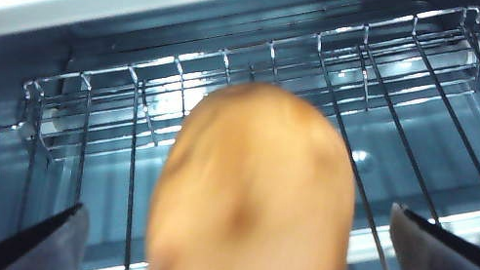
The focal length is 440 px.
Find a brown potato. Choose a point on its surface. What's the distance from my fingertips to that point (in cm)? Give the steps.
Where the fingertips would meet: pixel (247, 214), depth ~ 13.4 cm
Brown potato: pixel (252, 214), depth ~ 11.0 cm
Ahead = object depth - fingertip depth = 11.0 - 13.4 = -2.4 cm
Right of the fingertips ~ 0.1 cm
Down from the fingertips ~ -0.5 cm
Total distance = sqrt(ahead**2 + right**2 + down**2) = sqrt((-2.4)**2 + 0.1**2 + (-0.5)**2) = 2.5 cm
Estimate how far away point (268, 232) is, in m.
0.108
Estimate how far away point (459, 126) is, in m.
0.246
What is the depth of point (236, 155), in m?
0.120
